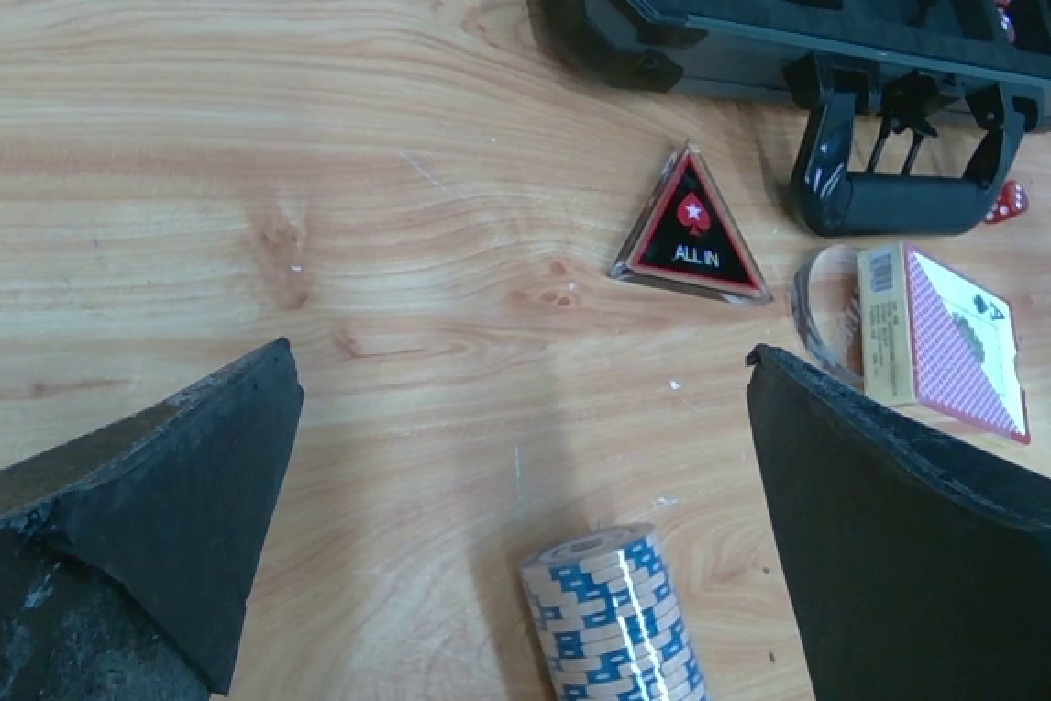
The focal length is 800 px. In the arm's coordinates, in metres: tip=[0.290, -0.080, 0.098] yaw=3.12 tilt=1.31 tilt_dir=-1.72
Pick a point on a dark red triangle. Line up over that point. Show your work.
Dark red triangle: at (685, 250)
Where the gripper would land: (383, 437)
Error right in the picture ~ 0.105 m
Error up in the picture ~ 0.076 m
Picture right, in the arm's axes = (cos(yaw), sin(yaw)) = (cos(3.12), sin(3.12)) = (-1.000, 0.022)
Picture up, in the arm's axes = (-sin(yaw), cos(yaw)) = (-0.022, -1.000)
Move = error right * picture right + error up * picture up = 0.105 * (-1.000, 0.022) + 0.076 * (-0.022, -1.000) = (-0.107, -0.074) m
New position = tip + move = (0.290, -0.080) + (-0.107, -0.074) = (0.183, -0.154) m
Distance to move = sqrt((-0.107)**2 + (-0.074)**2) = 0.130 m
Lined up already (within 0.02 m)? 0.130 >= 0.02, so no
